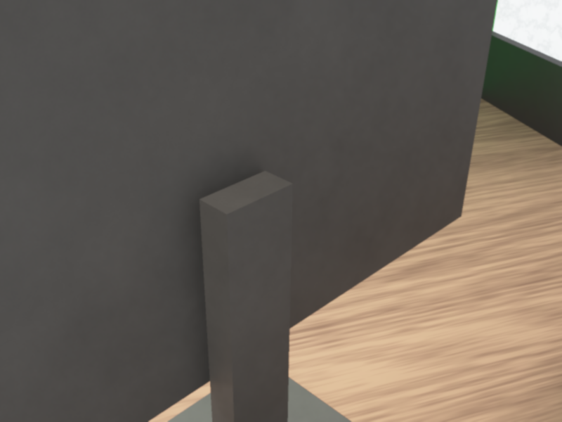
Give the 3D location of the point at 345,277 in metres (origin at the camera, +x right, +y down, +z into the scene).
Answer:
(0.054, 0.056, 0.565)

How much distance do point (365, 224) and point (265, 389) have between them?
0.16 metres

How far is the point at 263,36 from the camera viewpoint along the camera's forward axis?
0.40 m

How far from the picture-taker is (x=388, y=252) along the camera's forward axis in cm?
60.3

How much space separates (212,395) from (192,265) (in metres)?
0.12

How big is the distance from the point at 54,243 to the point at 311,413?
35.0cm

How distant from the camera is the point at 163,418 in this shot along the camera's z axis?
24.43 inches

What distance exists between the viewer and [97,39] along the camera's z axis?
32.0cm

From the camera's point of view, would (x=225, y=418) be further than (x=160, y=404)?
Yes

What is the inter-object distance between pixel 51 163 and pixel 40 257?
0.163ft

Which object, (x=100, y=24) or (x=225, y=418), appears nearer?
(x=100, y=24)

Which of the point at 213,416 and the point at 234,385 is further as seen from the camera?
the point at 213,416

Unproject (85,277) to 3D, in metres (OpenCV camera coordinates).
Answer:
(-0.106, 0.036, 0.366)

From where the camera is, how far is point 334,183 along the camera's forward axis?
50.4 centimetres

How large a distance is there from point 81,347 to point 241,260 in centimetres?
10.6

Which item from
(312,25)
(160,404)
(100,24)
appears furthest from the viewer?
(160,404)

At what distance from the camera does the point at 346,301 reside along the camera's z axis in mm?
776

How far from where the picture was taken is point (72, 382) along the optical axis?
1.270 ft

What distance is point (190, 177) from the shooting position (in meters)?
0.40

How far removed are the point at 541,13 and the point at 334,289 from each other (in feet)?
9.56

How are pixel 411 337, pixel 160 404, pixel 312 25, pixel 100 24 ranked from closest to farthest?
pixel 100 24, pixel 312 25, pixel 160 404, pixel 411 337

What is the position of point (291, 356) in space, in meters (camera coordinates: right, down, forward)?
(0.011, 0.150, 0.695)

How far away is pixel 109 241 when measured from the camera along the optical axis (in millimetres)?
369
